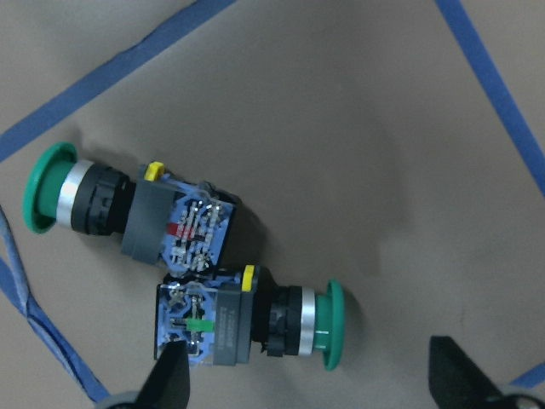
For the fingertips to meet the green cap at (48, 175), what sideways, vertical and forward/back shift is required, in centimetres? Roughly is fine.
About 10 centimeters left, 7 centimeters up and 0 centimeters back.
